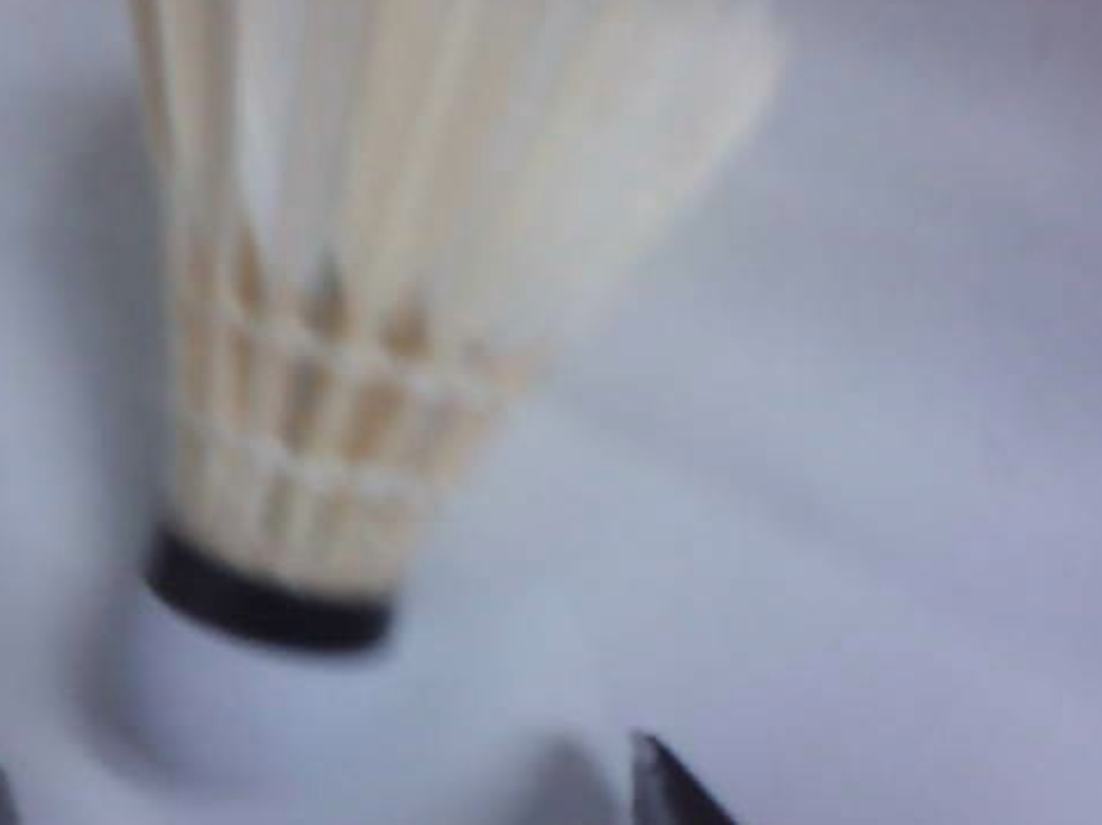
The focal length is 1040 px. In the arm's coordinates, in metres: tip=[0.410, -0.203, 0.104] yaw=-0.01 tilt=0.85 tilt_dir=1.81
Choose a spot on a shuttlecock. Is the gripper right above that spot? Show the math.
Shuttlecock: pixel (352, 313)
Going straight down, the gripper lands at: (392, 763)
Gap right in the picture ≈ 0.008 m (measured parallel to the ground, though from here the point appears left of the landing spot)
Gap up in the picture ≈ 0.038 m
Picture right, in the arm's axes = (cos(yaw), sin(yaw)) = (cos(-0.01), sin(-0.01)) = (1.000, -0.010)
Picture up, in the arm's axes = (-sin(yaw), cos(yaw)) = (0.010, 1.000)
Move = gap right × picture right + gap up × picture up = 0.008 × (1.000, -0.010) + 0.038 × (0.010, 1.000) = (0.008, 0.038) m
Goal = tip + move = (0.410, -0.203) + (0.008, 0.038) = (0.418, -0.165) m
Length of the move = √(0.008² + 0.038²) = 0.039 m
Lined up (within 0.02 m)? 0.039 ≥ 0.02, so no
